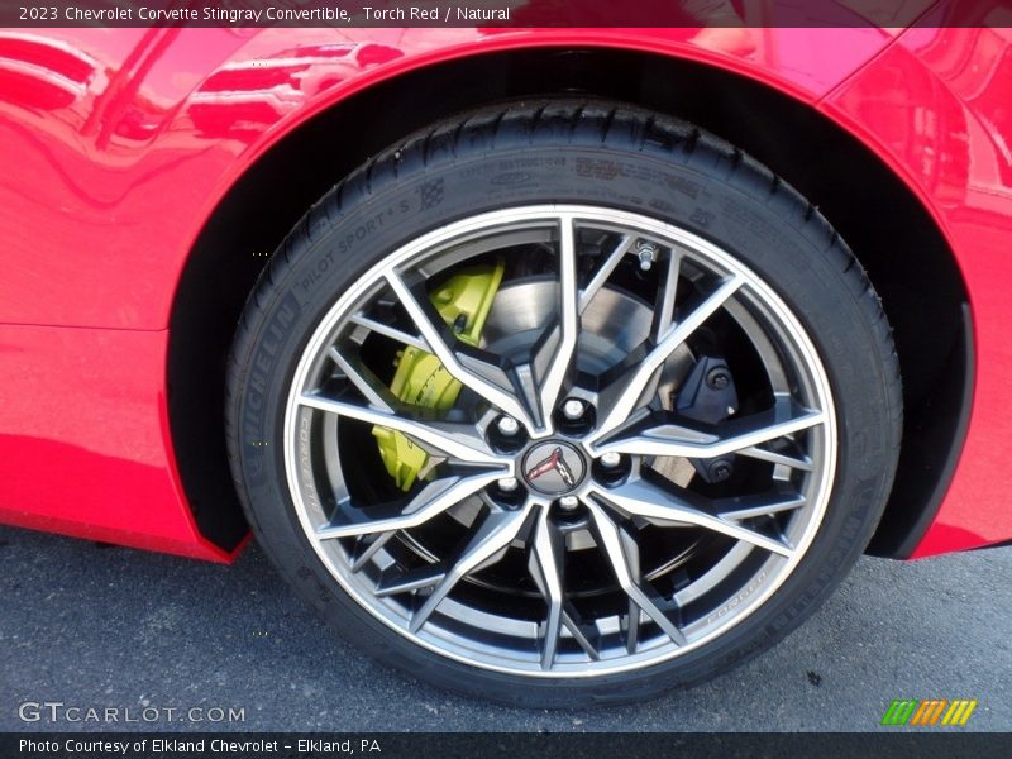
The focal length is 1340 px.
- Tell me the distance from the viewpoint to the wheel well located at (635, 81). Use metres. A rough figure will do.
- 1.4m.
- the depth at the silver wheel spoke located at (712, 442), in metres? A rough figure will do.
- 1.4m.
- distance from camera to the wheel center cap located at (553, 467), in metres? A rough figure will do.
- 1.4m.
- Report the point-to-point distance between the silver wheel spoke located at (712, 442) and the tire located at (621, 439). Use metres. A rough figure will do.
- 0.1m.
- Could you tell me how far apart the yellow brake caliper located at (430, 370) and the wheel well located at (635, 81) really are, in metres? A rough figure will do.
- 0.4m.
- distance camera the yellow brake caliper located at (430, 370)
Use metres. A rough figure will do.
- 1.4m.
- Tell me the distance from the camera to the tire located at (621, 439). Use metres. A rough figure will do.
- 1.4m.
